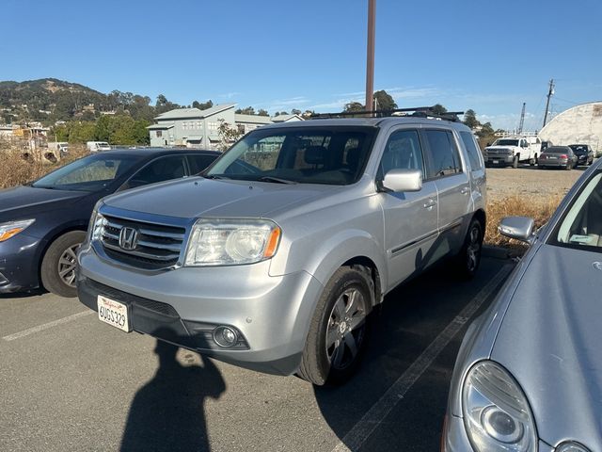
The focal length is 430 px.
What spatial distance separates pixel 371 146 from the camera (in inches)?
134

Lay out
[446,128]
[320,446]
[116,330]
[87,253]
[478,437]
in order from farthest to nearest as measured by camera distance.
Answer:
[446,128] → [116,330] → [87,253] → [320,446] → [478,437]

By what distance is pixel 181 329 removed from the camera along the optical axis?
2.44 meters

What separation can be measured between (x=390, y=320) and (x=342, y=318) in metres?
1.40

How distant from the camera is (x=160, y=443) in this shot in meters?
2.42

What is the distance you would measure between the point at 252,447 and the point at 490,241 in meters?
5.75

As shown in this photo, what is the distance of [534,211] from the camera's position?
798 cm

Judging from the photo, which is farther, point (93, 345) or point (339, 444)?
point (93, 345)

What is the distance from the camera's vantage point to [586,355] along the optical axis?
4.90 ft

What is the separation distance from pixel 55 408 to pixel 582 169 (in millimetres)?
35789

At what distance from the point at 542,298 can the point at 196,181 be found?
2706mm

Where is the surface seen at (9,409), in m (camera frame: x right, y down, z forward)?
(-1.87, 1.18, 2.74)

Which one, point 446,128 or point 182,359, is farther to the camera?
point 446,128

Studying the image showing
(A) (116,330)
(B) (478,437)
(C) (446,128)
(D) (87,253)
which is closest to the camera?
(B) (478,437)

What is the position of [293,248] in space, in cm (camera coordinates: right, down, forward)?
(-4, 13, 244)

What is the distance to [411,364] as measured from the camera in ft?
11.1

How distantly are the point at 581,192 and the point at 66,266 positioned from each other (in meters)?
4.67

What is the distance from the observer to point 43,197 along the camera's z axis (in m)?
4.62

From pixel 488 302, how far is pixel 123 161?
4687 millimetres

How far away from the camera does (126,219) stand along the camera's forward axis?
283 cm

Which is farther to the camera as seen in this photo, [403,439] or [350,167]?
[350,167]

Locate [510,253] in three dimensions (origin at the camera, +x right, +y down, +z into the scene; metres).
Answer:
(3.14, 0.42, 6.39)

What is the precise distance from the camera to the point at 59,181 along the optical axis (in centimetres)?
527
